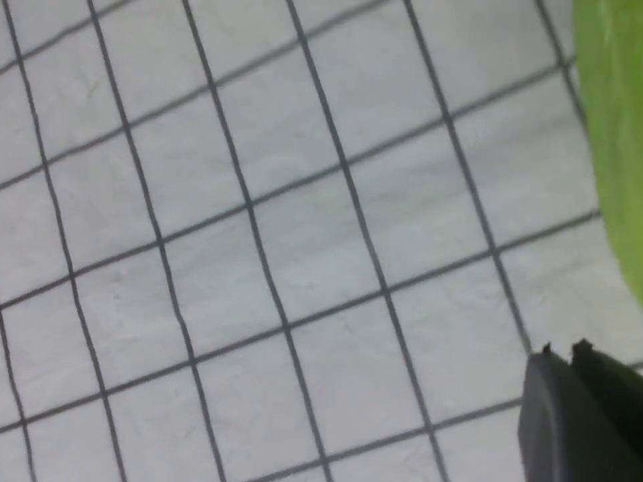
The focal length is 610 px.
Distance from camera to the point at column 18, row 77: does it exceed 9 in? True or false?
True.
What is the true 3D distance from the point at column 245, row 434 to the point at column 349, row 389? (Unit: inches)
Estimated: 1.8 in.
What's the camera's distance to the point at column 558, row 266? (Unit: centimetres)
21.1 cm or so.
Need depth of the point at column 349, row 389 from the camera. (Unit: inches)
9.1 in, roughly.
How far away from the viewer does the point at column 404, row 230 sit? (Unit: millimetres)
Roughly 227 mm.
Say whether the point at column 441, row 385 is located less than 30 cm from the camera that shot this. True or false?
True.
